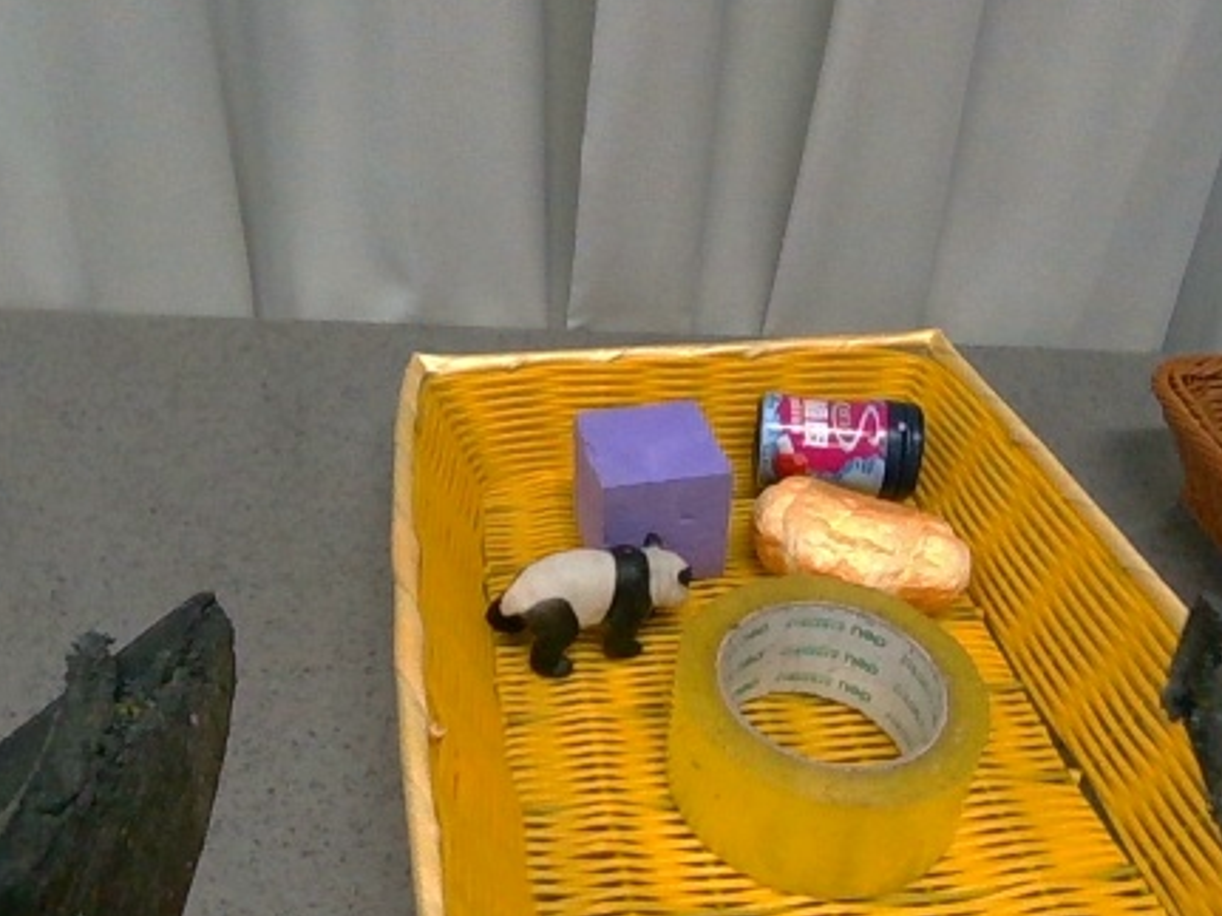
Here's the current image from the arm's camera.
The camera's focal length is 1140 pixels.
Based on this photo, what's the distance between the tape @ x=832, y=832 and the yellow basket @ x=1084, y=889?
10.1 cm
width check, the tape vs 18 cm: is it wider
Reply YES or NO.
NO
